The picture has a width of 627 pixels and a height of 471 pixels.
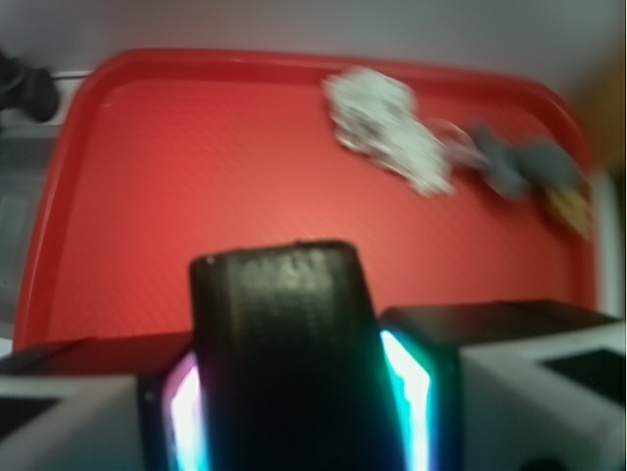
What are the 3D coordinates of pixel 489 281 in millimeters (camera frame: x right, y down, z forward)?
(156, 33, 256)

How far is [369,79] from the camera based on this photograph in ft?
0.914

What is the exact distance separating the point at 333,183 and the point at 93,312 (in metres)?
0.225

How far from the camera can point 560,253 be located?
259 mm

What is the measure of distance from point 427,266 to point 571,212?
0.418 feet

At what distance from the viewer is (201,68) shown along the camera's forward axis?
0.291 metres

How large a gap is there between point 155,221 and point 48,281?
0.330ft

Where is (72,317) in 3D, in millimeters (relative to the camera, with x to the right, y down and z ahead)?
(-185, 63, 254)

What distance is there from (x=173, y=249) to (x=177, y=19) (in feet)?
0.664

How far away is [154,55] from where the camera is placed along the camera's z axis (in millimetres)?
287

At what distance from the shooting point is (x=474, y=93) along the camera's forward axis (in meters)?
0.284

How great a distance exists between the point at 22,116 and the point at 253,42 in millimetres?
239

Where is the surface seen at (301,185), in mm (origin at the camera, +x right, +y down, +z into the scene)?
(3, -46, 276)

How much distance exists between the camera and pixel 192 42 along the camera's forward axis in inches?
11.39

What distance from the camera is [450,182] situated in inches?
10.79

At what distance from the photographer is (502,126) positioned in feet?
0.926

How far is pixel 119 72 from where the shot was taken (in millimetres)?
290

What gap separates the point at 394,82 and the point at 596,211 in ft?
0.691
